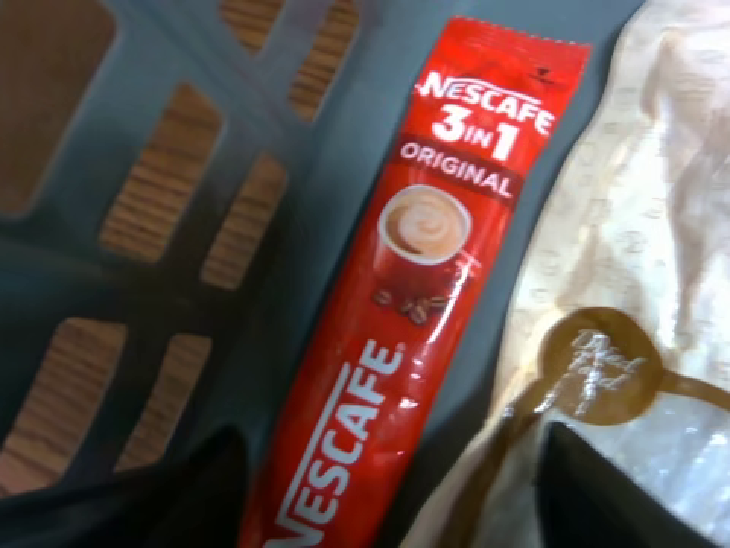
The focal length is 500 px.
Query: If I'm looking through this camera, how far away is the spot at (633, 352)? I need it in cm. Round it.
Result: Approximately 9 cm.
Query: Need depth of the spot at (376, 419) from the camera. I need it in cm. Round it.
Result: Approximately 9 cm.
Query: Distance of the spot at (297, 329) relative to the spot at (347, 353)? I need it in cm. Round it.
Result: Approximately 2 cm.
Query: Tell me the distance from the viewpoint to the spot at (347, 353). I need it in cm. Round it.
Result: Approximately 9 cm.
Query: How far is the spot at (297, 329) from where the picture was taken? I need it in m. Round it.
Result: Approximately 0.11 m.
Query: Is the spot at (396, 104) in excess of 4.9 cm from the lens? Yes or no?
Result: Yes.
